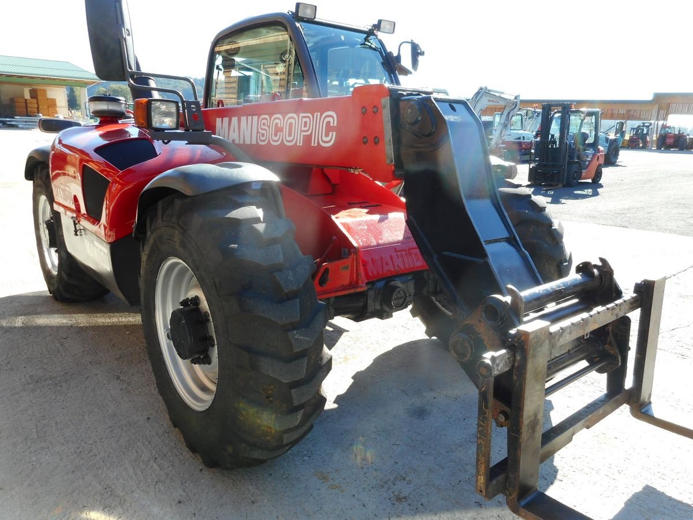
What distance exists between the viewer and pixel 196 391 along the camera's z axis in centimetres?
271

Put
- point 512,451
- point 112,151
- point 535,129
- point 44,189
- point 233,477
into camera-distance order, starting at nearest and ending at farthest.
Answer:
point 512,451 → point 233,477 → point 112,151 → point 44,189 → point 535,129

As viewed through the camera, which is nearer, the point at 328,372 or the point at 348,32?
the point at 328,372

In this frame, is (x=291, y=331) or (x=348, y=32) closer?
(x=291, y=331)

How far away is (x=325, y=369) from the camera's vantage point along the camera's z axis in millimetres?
2318

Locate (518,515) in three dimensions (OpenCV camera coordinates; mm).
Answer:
(660, 980, 2068)

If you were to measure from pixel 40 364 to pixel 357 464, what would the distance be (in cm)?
238

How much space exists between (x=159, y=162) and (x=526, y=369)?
2316 millimetres

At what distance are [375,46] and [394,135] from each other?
147cm

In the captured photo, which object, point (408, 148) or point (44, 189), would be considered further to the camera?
point (44, 189)

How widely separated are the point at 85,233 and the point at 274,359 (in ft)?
7.15

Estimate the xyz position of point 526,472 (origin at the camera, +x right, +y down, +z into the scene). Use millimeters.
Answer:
(697, 822, 2080)

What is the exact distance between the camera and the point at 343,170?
315cm

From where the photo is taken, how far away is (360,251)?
278 centimetres

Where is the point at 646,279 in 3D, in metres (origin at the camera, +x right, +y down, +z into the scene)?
(1.39, 0.09, 2.49)

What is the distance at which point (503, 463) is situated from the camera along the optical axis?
2.14 m

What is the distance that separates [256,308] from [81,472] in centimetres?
130

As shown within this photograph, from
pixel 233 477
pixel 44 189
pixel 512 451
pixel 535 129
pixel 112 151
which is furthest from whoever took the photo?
pixel 535 129

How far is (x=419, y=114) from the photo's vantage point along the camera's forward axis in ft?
8.09

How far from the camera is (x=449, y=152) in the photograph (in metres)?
2.51

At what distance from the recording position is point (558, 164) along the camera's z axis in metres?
15.9

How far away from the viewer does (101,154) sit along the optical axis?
11.1 ft

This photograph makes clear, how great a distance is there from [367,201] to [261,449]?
5.59ft
